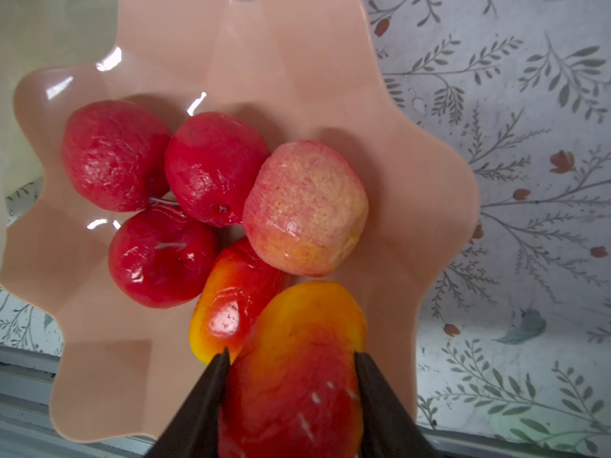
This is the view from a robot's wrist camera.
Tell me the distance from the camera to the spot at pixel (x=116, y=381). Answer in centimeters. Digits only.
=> 15.4
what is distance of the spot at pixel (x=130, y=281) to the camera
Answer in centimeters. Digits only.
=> 13.5
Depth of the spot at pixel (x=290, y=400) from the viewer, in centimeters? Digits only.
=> 7.2
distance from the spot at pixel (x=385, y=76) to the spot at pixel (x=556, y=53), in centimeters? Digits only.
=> 9.1
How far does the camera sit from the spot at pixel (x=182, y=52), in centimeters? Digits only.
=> 14.3
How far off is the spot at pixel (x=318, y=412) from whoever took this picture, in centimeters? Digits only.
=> 7.1
